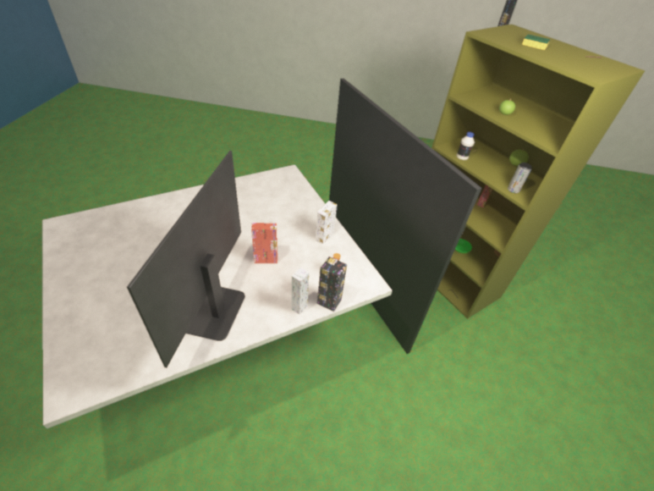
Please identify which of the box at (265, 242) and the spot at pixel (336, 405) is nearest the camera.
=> the box at (265, 242)
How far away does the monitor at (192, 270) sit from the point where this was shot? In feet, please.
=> Estimated at 3.7 ft.
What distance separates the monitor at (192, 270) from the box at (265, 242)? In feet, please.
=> 1.3 ft
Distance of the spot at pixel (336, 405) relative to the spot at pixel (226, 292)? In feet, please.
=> Close to 2.7 ft.
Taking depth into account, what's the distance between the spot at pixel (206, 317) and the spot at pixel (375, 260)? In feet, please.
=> About 3.3 ft apart.
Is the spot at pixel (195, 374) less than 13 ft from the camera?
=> yes
